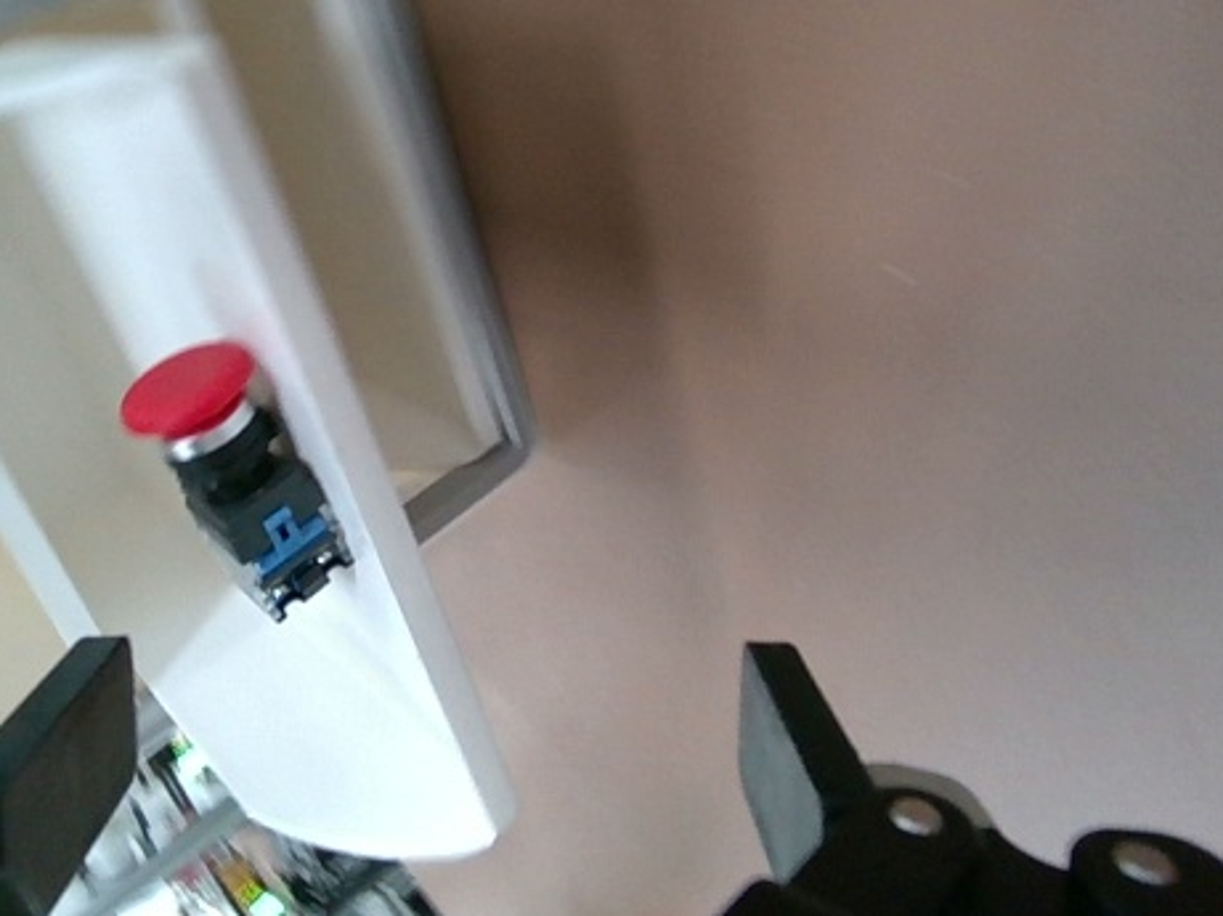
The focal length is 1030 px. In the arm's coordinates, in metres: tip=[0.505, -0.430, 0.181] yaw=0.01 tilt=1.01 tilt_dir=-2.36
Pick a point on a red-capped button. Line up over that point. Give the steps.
Red-capped button: at (189, 391)
Where the gripper would land: (1014, 220)
Offset right in the image ~ -0.140 m
Offset up in the image ~ -0.050 m
Image right, in the arm's axes = (cos(yaw), sin(yaw)) = (cos(0.01), sin(0.01)) = (1.000, 0.010)
Image up, in the arm's axes = (-sin(yaw), cos(yaw)) = (-0.010, 1.000)
Move = offset right * image right + offset up * image up = -0.140 * (1.000, 0.010) + (-0.050) * (-0.010, 1.000) = (-0.140, -0.051) m
Goal = tip + move = (0.505, -0.430) + (-0.140, -0.051) = (0.365, -0.481) m
Length of the move = sqrt((-0.140)**2 + (-0.051)**2) = 0.149 m
Lined up to begin with (within 0.02 m)? 0.149 >= 0.02, so no
